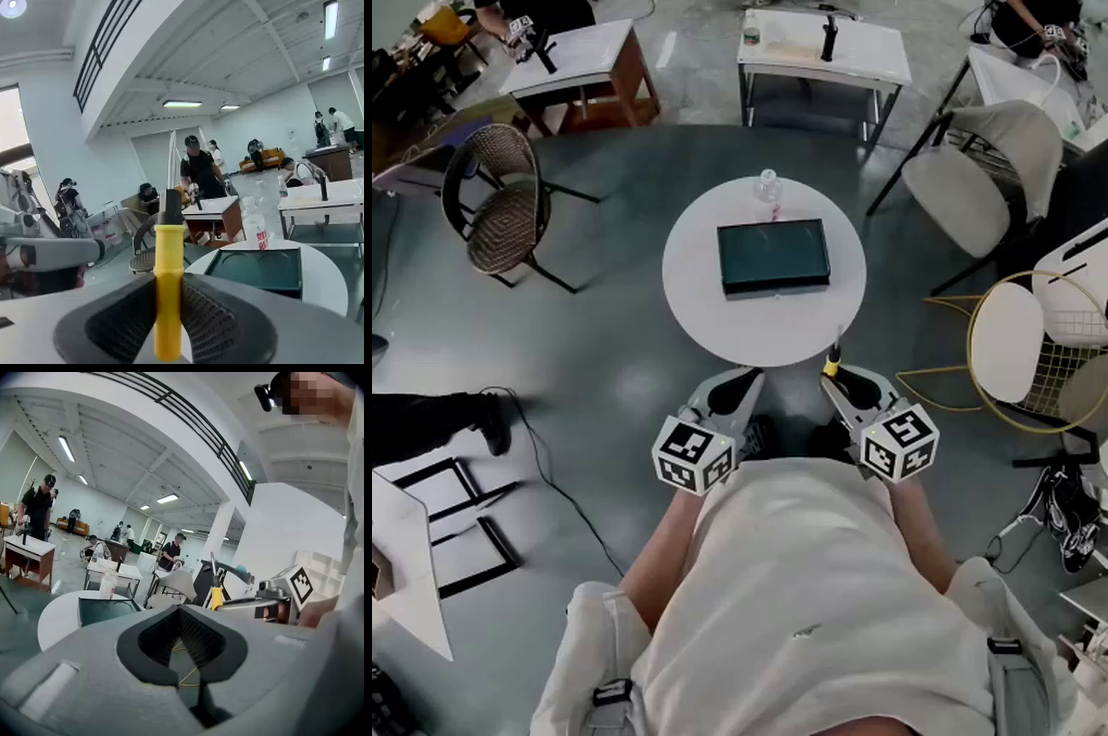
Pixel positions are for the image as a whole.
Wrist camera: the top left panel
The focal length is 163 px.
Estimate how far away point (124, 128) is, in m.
4.13
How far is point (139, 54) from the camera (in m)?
1.58
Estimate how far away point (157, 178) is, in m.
4.67
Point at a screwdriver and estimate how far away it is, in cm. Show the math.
Position in the image: (167, 266)
Edge pixels: (155, 275), (182, 276)
Size in the image = √((182 - 155)² + (276 - 275)²) = 27 px
Actual size ≈ 1.7 cm
Depth = focal length · actual size / size in the image = 163 · 1.7 / 27 = 10.3 cm
